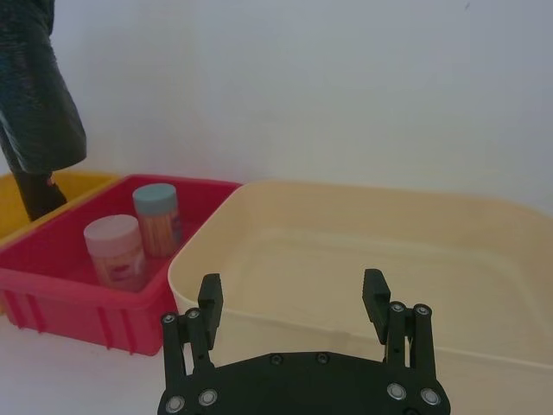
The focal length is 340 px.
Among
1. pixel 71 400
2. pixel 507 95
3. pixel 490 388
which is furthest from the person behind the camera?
pixel 507 95

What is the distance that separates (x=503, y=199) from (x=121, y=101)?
0.510 meters

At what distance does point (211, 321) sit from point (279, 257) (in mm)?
277

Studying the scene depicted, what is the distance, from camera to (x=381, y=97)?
0.388m

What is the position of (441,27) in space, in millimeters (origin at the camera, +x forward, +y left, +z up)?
(340, -164, 182)

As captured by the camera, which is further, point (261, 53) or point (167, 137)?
point (167, 137)

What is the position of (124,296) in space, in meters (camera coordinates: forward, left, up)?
(0.257, 0.117, -0.068)

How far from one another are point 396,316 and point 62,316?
0.280 m

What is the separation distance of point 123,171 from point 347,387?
50.6cm

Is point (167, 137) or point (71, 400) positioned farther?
point (167, 137)

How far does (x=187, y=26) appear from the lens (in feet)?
1.337

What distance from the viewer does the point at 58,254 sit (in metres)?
0.366

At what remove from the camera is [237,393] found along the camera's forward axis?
0.324ft

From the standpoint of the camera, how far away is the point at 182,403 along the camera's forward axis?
97 mm

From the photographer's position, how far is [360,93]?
393mm

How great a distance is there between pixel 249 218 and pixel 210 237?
110 mm

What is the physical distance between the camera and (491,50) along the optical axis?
1.104ft

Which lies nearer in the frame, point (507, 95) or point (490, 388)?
point (490, 388)

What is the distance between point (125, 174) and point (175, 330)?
44.1 cm

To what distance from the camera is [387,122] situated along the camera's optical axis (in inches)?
15.71

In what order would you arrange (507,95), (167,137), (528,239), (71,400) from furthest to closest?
(167,137)
(528,239)
(507,95)
(71,400)

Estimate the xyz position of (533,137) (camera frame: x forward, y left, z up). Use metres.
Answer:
(0.361, -0.274, 0.076)

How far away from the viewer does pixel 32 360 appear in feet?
0.941
